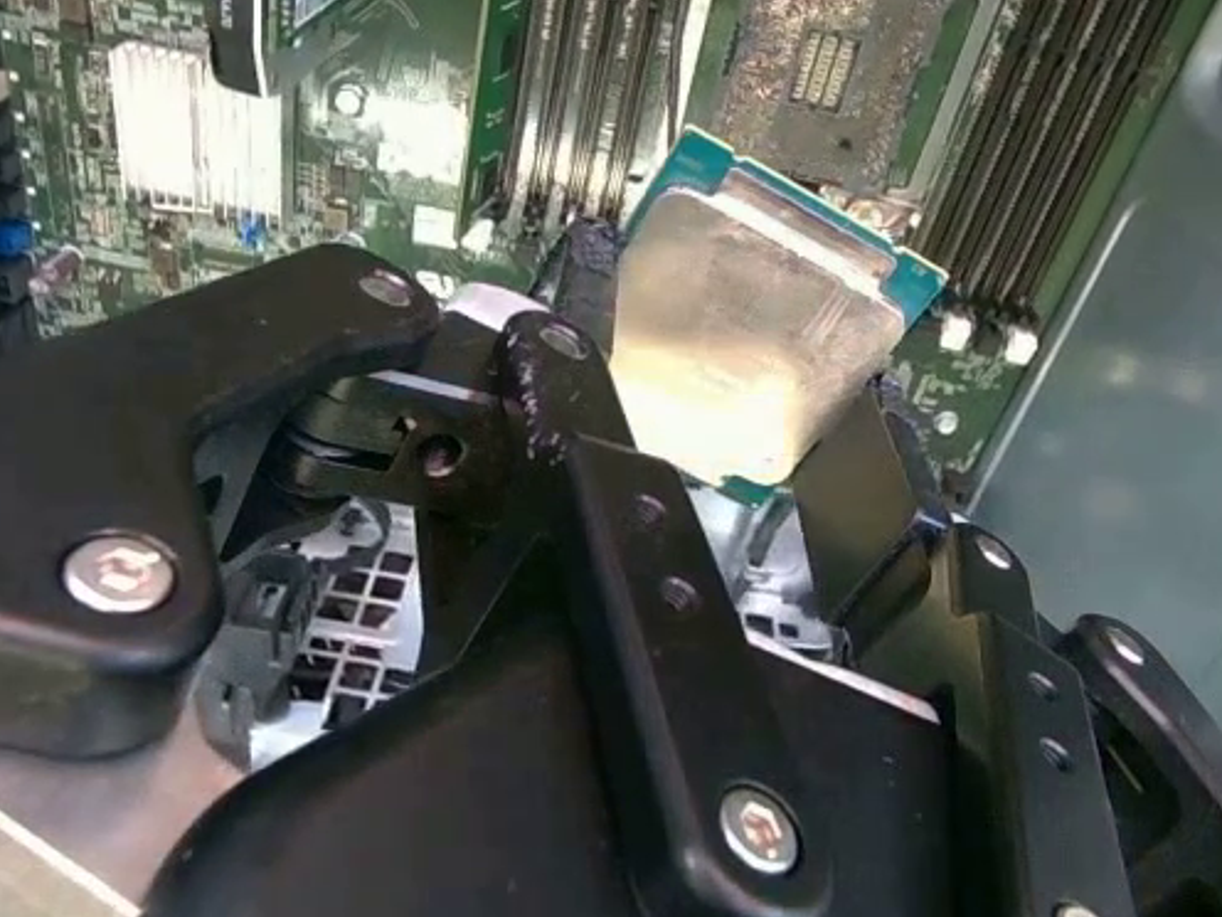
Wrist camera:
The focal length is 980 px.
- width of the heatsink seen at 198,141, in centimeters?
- About 4.4cm
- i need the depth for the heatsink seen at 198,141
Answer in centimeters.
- About 26.1cm
